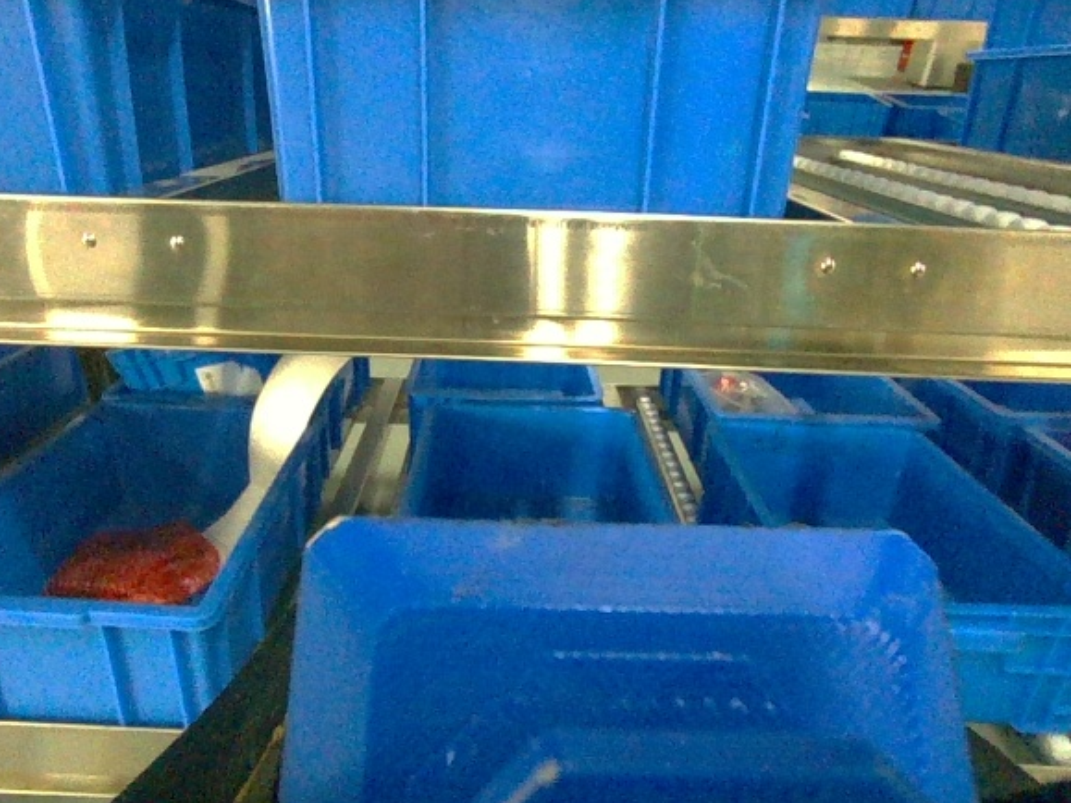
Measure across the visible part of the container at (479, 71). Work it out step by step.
Physical span ≈ 31.6 cm
Endpoints: (266, 67), (808, 79)
Apparent span = √((808 − 266)² + (79 − 67)²) = 542 px
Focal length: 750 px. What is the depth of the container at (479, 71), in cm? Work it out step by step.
Depth = focal length × physical span ÷ apparent span = 750 × 31.6 ÷ 542 = 43.7 cm
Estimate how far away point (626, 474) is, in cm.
113.6
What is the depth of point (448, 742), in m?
0.069
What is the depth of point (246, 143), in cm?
72.5
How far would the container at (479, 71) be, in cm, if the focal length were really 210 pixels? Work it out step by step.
Depth = focal length × physical span ÷ apparent span = 210 × 31.6 ÷ 542 = 12.2 cm
